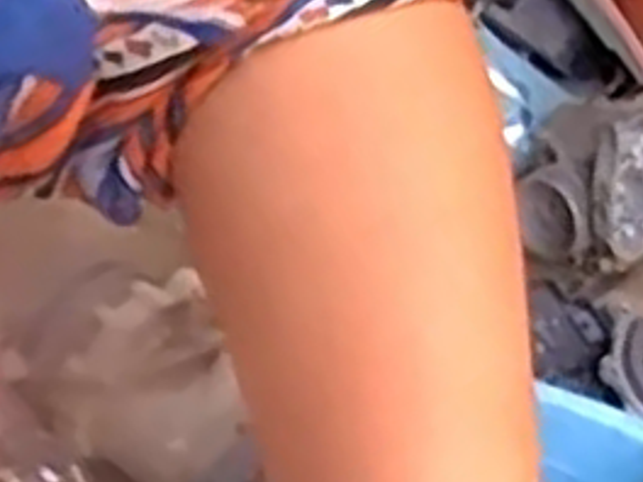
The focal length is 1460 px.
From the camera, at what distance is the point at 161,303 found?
0.894 meters

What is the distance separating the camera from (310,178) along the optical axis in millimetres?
296

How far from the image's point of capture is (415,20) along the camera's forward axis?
32.2cm

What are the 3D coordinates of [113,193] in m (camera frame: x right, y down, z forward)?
(-0.048, -0.011, 0.358)

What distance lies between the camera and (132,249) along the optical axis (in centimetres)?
107.3

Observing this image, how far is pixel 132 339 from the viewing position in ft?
2.906

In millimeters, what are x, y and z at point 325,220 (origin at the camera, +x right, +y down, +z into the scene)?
(1, -4, 289)

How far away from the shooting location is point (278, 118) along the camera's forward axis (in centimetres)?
30.9

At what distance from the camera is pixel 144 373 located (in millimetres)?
877

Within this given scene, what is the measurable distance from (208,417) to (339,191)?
23.50 inches

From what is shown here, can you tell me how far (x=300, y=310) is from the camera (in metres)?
0.289

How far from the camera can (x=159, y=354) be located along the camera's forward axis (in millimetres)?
876

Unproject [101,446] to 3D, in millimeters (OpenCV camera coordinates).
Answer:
(-130, 123, 895)

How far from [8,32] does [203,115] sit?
0.180ft
